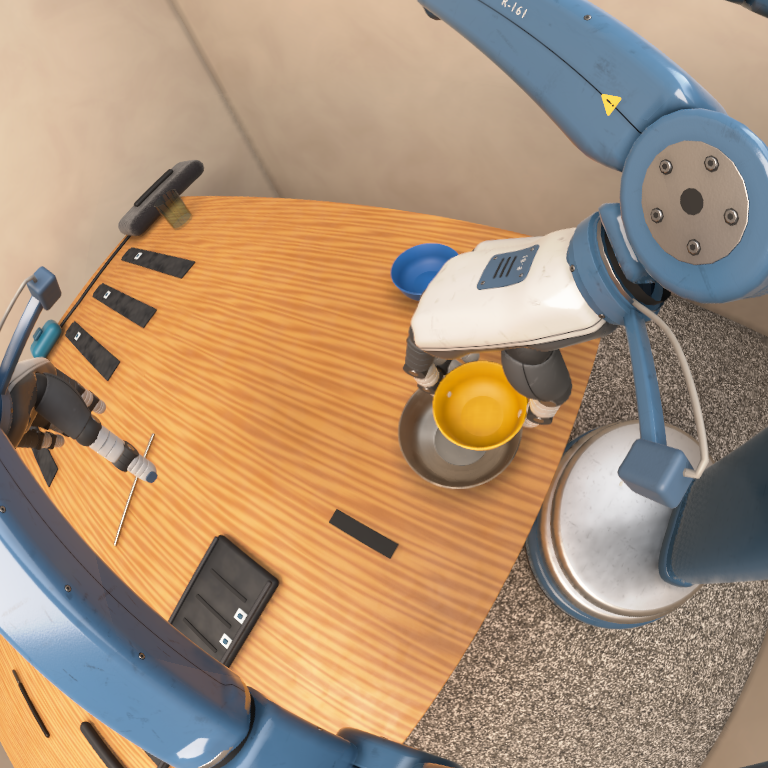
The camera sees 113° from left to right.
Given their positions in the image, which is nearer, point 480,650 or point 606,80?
point 606,80

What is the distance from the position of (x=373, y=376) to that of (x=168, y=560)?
50.7cm

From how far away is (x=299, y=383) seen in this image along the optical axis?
0.687 metres

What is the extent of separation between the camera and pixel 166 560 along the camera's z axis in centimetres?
58.6

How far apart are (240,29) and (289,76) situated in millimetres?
346

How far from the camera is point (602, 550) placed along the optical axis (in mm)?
768

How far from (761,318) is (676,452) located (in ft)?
5.840

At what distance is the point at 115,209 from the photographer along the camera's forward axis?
4.513 feet

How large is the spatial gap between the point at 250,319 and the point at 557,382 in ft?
2.304

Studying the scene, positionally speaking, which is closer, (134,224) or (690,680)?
(690,680)

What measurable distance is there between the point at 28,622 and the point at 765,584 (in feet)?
5.576

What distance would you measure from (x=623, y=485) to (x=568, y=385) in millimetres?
766

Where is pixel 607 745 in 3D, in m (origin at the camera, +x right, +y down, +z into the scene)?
(0.688, 1.113, 0.682)

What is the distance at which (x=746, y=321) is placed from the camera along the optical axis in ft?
3.722

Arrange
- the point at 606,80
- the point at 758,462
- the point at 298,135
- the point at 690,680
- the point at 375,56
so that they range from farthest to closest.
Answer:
1. the point at 298,135
2. the point at 375,56
3. the point at 690,680
4. the point at 758,462
5. the point at 606,80

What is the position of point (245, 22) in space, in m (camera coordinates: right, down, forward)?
(-0.594, -1.550, 1.082)

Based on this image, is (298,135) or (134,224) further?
(298,135)

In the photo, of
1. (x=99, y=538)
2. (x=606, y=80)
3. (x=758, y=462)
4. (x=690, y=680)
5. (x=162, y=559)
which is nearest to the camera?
(x=606, y=80)

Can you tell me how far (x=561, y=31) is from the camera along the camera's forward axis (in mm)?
122

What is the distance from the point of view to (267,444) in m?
0.645

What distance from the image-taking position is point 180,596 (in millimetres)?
547

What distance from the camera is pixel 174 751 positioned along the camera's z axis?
133 mm

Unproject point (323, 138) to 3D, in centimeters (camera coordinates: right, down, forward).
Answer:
(-29.1, -118.1, 160.4)
